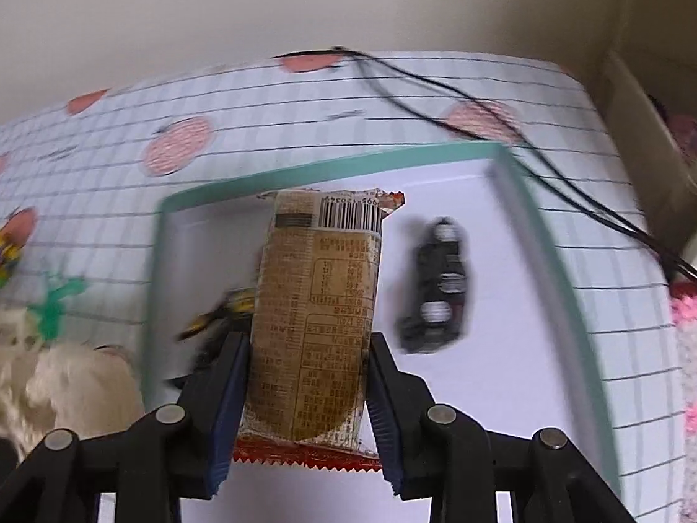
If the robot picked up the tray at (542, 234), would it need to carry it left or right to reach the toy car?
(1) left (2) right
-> (1) left
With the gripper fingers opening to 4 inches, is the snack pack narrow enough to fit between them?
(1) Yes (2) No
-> (1) Yes
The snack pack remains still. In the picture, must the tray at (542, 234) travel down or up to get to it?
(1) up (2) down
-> (2) down
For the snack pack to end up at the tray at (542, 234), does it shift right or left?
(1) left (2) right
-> (2) right
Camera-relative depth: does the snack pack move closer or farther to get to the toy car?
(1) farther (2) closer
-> (1) farther
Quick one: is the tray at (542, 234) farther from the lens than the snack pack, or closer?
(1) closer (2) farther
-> (2) farther
